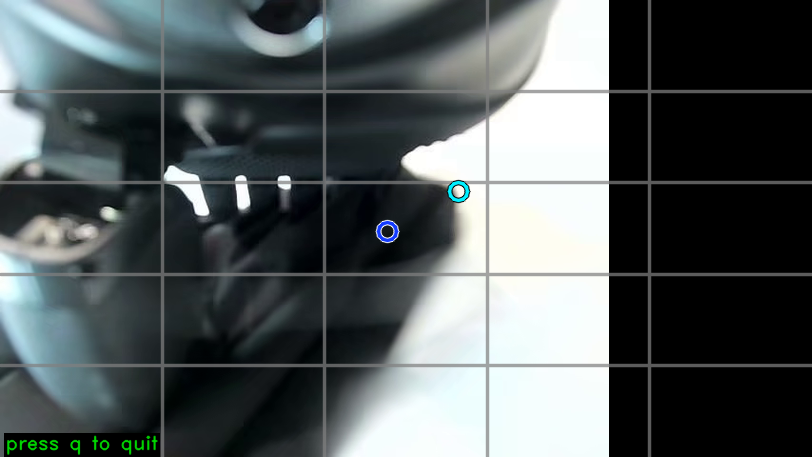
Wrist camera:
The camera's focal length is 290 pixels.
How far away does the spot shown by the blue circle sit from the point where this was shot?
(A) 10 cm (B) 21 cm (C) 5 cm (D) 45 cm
(A) 10 cm
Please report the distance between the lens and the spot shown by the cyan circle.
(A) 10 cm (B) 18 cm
(A) 10 cm
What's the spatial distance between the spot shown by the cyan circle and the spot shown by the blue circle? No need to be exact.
3 cm.
